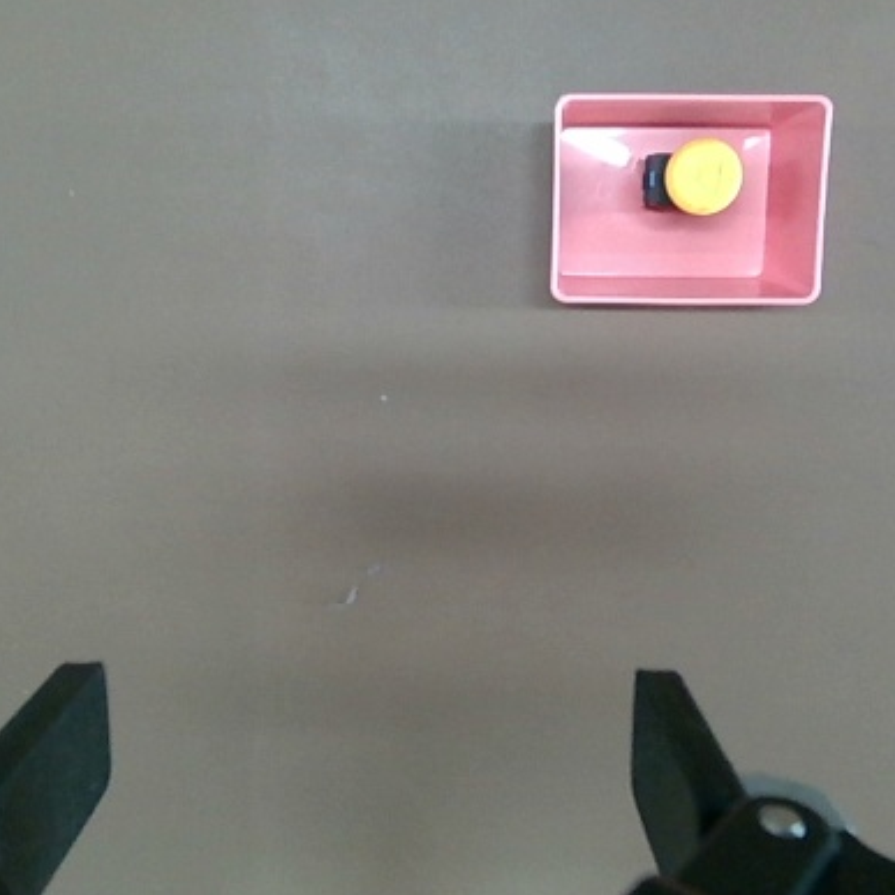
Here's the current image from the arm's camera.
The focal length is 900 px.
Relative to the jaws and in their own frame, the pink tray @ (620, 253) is 12.5 cm right, 8.4 cm up and 39.1 cm forward.
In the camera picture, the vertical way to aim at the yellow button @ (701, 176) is up.
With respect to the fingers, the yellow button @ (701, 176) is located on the right.
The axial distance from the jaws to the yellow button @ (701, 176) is 30.9 cm.
